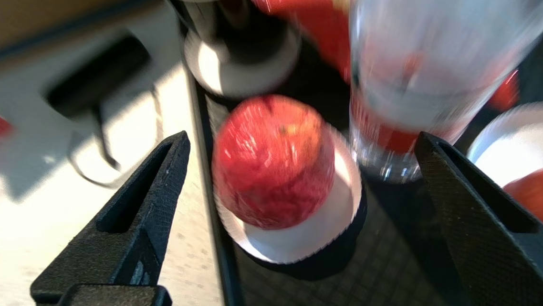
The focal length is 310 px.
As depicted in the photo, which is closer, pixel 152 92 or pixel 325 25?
pixel 325 25

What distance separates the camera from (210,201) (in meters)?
0.250

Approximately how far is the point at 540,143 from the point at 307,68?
18.3cm

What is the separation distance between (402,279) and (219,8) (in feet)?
0.749

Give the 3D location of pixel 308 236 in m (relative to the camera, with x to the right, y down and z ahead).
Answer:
(0.025, 0.056, 0.208)

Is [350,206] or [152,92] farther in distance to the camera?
[152,92]

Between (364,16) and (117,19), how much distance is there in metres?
0.322

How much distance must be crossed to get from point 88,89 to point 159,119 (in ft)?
0.246

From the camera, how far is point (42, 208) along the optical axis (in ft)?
0.939

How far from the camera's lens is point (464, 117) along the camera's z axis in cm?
13.4

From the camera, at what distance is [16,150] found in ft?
1.035

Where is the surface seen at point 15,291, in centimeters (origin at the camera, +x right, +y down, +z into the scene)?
(-21.7, 11.7, 26.4)

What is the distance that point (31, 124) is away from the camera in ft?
1.061

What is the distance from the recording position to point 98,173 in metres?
0.286

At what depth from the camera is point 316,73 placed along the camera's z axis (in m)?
0.271

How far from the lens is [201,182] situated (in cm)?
26.2

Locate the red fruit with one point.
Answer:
(273, 161)
